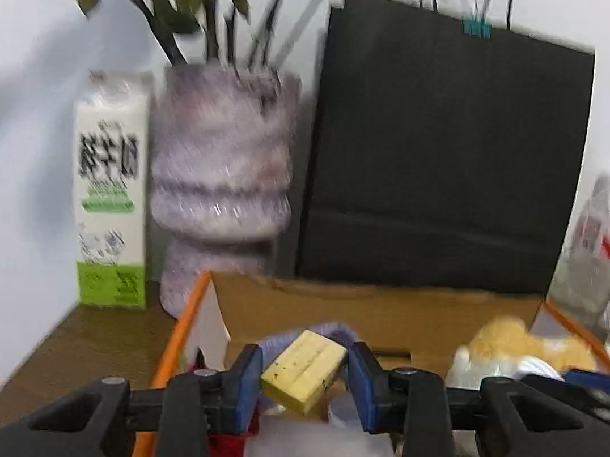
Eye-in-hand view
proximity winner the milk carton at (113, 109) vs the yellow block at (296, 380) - the yellow block
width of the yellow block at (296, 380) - 2 cm
